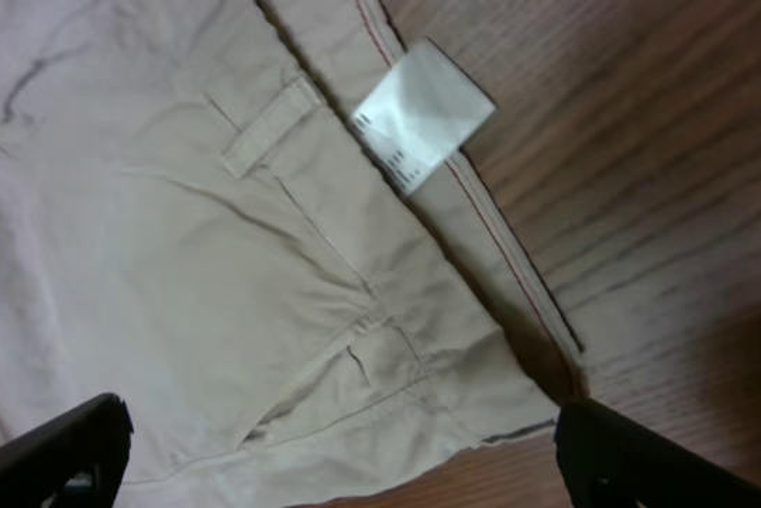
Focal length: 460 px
How far are you from the cloth at (166,251)? Measure from the fingertips. (in millimeters)
191 millimetres
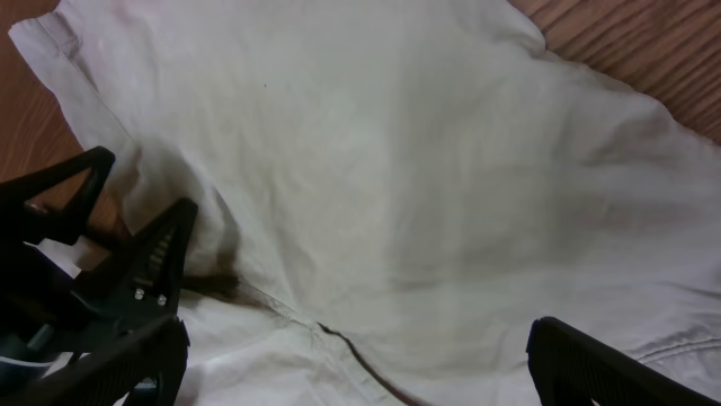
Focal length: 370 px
How far are you from the cloth at (448,191)? Measure from the fingertips. (in millimeters)
149 millimetres
